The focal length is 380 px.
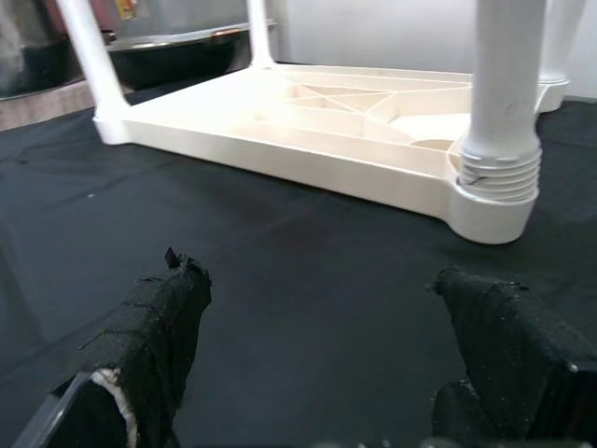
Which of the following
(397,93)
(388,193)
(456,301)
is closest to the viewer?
(456,301)

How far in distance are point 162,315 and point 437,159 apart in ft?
0.881

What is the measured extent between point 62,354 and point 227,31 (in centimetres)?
65.9

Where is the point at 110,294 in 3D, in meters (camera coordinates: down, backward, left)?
(0.045, -0.244, 0.124)

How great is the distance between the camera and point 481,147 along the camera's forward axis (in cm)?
22.9

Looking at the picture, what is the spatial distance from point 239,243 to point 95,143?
1.097ft

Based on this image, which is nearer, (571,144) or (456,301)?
(456,301)

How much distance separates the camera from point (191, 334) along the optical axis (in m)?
0.089

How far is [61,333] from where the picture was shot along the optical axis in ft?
0.715

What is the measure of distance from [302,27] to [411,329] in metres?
0.768

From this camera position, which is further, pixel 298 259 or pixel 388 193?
pixel 388 193

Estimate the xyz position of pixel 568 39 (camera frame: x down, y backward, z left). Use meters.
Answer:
(-0.219, -0.450, -0.313)

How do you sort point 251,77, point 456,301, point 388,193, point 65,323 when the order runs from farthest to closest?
point 251,77 → point 388,193 → point 65,323 → point 456,301

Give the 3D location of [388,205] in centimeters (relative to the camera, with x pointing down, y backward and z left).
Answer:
(-1.5, -31.0, -6.9)

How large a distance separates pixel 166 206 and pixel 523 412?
315 millimetres

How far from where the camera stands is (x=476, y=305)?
0.088 meters

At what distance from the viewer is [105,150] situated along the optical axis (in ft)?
1.543

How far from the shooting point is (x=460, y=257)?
24.8cm

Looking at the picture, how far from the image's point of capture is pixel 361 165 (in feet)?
0.997

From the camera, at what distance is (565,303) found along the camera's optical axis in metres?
0.208

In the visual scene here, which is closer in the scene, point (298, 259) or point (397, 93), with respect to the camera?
point (298, 259)

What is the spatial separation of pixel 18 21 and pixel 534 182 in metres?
1.022

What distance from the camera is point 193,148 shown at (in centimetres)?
42.2
